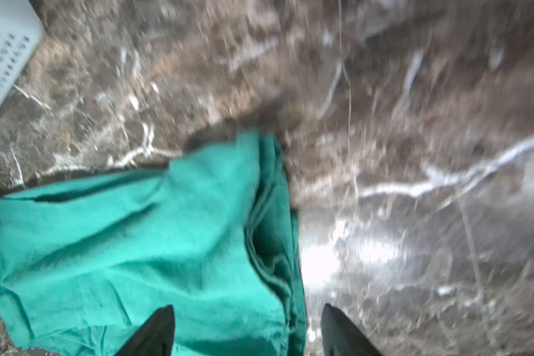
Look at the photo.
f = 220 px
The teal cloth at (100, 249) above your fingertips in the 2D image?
Yes.
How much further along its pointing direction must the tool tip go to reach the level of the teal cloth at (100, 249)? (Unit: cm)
About 11.6 centimeters.
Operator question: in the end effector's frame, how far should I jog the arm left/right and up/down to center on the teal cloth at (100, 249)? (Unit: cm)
Left 15.7 centimeters, then down 6.7 centimeters.
